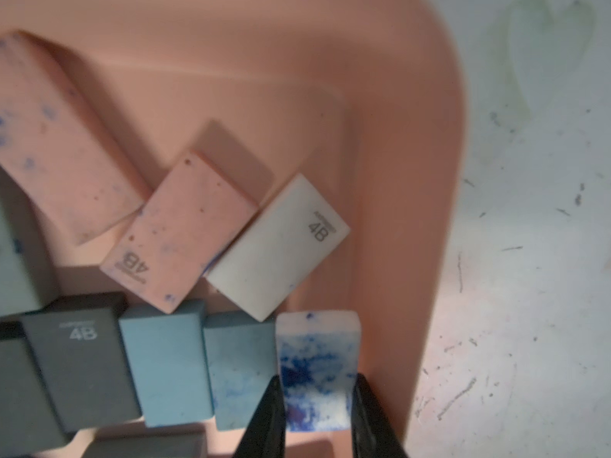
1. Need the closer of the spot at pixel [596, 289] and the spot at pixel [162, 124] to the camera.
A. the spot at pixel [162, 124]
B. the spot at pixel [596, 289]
A. the spot at pixel [162, 124]
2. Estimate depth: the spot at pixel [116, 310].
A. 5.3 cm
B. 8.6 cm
B. 8.6 cm
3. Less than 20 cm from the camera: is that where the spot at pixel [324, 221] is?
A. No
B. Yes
B. Yes
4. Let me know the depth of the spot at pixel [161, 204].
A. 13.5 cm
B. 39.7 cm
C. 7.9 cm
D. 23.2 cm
C. 7.9 cm
